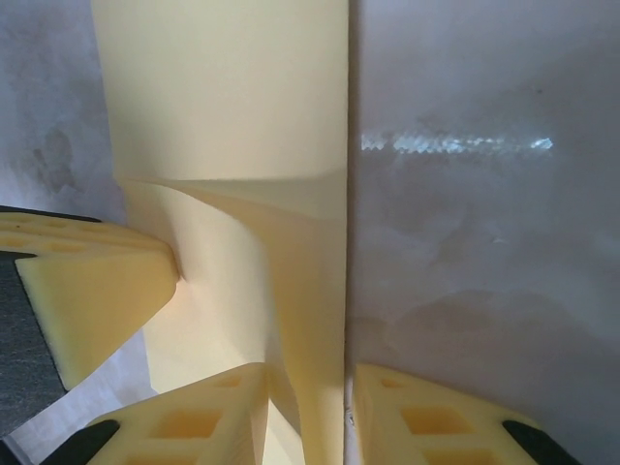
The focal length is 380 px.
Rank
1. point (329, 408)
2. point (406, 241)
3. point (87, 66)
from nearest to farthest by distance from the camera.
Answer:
1. point (406, 241)
2. point (329, 408)
3. point (87, 66)

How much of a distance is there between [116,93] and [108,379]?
5.32 inches

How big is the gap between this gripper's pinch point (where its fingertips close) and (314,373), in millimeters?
6

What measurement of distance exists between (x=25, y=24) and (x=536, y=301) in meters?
0.19

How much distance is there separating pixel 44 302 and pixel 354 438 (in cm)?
8.0

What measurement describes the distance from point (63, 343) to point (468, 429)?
8.4 centimetres

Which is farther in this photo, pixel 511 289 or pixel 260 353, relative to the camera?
pixel 260 353

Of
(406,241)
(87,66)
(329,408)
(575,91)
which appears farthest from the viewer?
(87,66)

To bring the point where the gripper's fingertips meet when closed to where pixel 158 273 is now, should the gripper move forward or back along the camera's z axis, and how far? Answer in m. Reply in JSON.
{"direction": "forward", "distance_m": 0.020}

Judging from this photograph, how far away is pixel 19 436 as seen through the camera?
0.33 m

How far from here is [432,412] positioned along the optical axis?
70mm

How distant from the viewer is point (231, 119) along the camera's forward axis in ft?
0.31

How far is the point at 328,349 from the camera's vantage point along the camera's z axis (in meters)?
0.09

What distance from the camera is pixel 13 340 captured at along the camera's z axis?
0.256ft

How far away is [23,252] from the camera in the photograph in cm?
8.4

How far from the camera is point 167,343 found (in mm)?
139

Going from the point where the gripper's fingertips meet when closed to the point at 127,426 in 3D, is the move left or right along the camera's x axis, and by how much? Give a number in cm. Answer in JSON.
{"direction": "left", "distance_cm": 3.1}

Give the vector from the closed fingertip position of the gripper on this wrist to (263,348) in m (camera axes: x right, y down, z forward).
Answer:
(-0.014, -0.004, 0.015)

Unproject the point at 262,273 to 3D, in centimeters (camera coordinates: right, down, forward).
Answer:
(-1.3, 1.0, 10.1)

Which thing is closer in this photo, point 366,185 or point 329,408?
point 366,185

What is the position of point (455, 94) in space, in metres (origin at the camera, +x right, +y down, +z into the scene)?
(0.024, -0.024, 0.064)

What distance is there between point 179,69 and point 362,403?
94mm

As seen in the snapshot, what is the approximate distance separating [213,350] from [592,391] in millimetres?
99

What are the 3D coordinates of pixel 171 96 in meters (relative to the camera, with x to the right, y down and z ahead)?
(-0.038, -0.039, 0.105)

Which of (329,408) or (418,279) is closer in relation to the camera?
(418,279)

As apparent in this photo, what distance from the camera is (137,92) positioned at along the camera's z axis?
0.11 meters

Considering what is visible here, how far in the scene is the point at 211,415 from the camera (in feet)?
0.23
